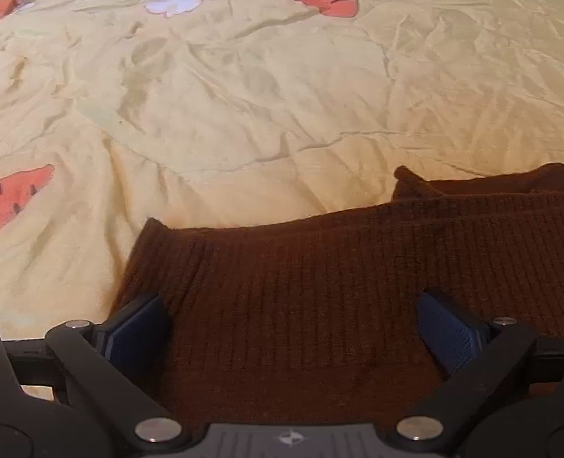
Input: Can you measure the spot at (350, 188) to the yellow bed cover at (238, 94)?
Output: 108 millimetres
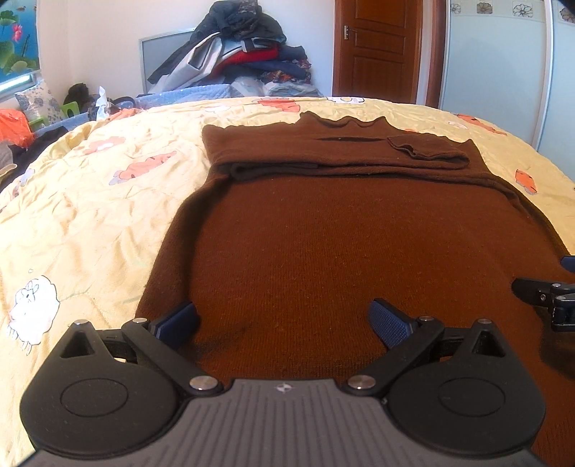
Input: Can you measure the green stool at (70, 109) to the spot at (414, 180)?
Output: 2748 millimetres
